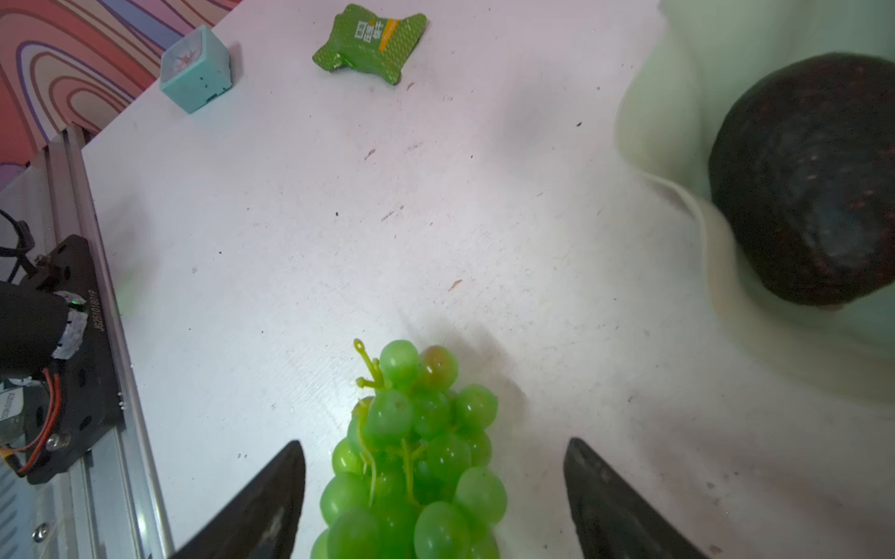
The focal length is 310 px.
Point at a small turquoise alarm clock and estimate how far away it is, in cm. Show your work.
Location: (194, 80)
Edges: (165, 93), (225, 48)
Size in the image = sqrt((225 - 165)^2 + (93 - 48)^2) = 75 px
True size ≈ 7.5 cm
Distance = focal length * true size / size in the image = 310 * 7.5 / 75 = 31.0 cm
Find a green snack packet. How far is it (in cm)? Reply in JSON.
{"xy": [371, 43], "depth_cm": 25.2}
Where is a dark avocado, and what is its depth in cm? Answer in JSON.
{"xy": [803, 152], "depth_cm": 10.9}
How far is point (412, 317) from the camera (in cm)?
18.5
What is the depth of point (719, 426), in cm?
13.0
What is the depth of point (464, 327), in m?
0.174
